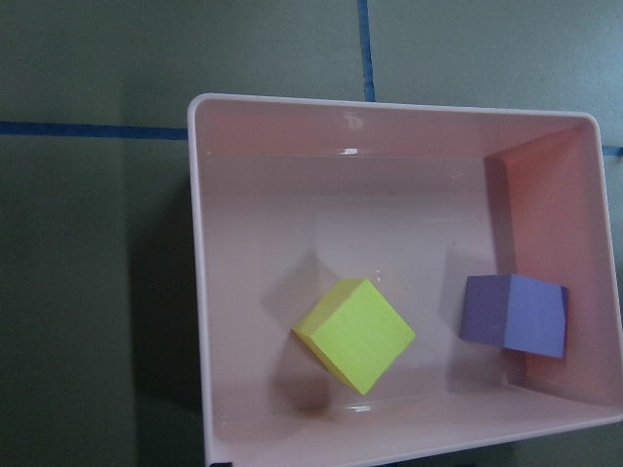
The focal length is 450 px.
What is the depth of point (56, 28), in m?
0.36
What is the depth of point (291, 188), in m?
0.40
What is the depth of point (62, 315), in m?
0.34
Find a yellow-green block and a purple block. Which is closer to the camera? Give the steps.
Yellow-green block: pixel (353, 330), depth ≈ 33.9 cm
Purple block: pixel (516, 311), depth ≈ 37.8 cm
Compare the depths: 33.9 < 37.8
Closer: yellow-green block
